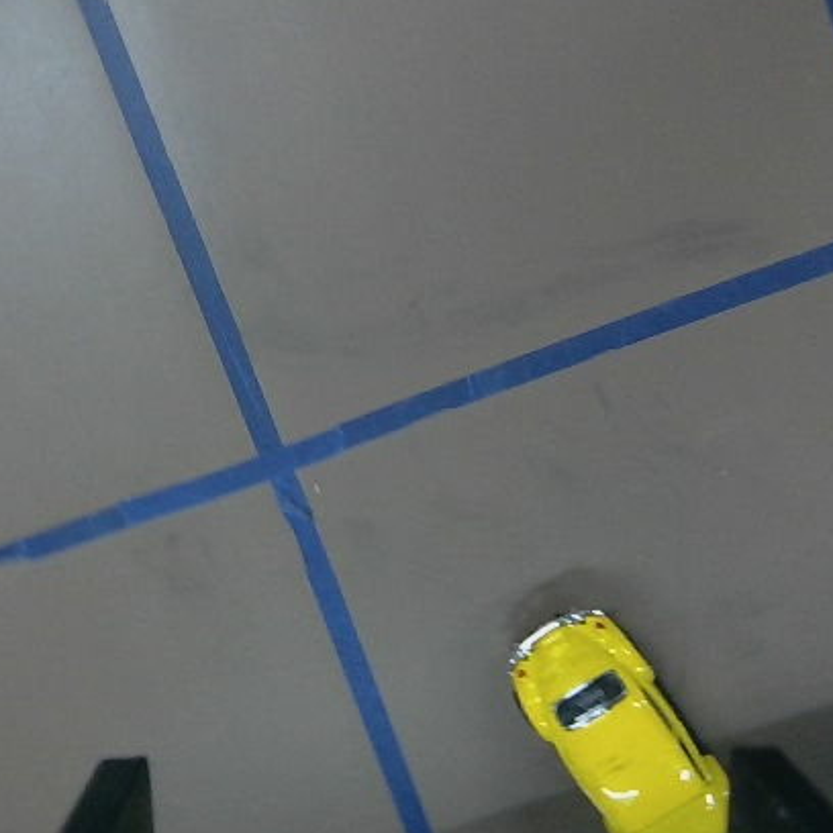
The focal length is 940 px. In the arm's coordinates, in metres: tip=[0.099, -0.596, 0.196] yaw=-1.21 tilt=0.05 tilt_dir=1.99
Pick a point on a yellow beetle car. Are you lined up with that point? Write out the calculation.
Yellow beetle car: at (589, 695)
Where the gripper would land: (424, 535)
Error right in the image: about 0.057 m
Error up in the image: about -0.051 m
Image right, in the arm's axes = (cos(yaw), sin(yaw)) = (cos(-1.21), sin(-1.21)) = (0.353, -0.936)
Image up, in the arm's axes = (-sin(yaw), cos(yaw)) = (0.936, 0.353)
Move = error right * image right + error up * image up = 0.057 * (0.353, -0.936) + (-0.051) * (0.936, 0.353) = (-0.028, -0.071) m
Goal = tip + move = (0.099, -0.596) + (-0.028, -0.071) = (0.071, -0.667) m
Distance to move = sqrt((-0.028)^2 + (-0.071)^2) = 0.076 m
Lined up (within 0.02 m)? 0.076 >= 0.02, so no
